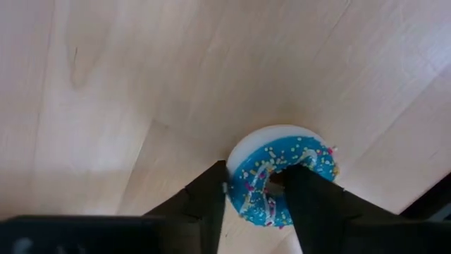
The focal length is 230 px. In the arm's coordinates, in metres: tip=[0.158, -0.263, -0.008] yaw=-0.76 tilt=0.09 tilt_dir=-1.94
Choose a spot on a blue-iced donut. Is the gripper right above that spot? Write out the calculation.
Blue-iced donut: pixel (282, 184)
Spot straight below the gripper: (248, 169)
Offset right in the image: about 0.013 m
Offset up in the image: about 0.002 m
Image right, in the arm's axes = (cos(yaw), sin(yaw)) = (cos(-0.76), sin(-0.76)) = (0.725, -0.689)
Image up, in the arm's axes = (-sin(yaw), cos(yaw)) = (0.689, 0.725)
Move = offset right * image right + offset up * image up = 0.013 * (0.725, -0.689) + 0.002 * (0.689, 0.725) = (0.011, -0.008) m
New position = tip + move = (0.158, -0.263) + (0.011, -0.008) = (0.169, -0.271) m
Distance to move = sqrt(0.011^2 + (-0.008)^2) = 0.014 m
Lined up (within 0.02 m)? 0.014 < 0.02, so yes
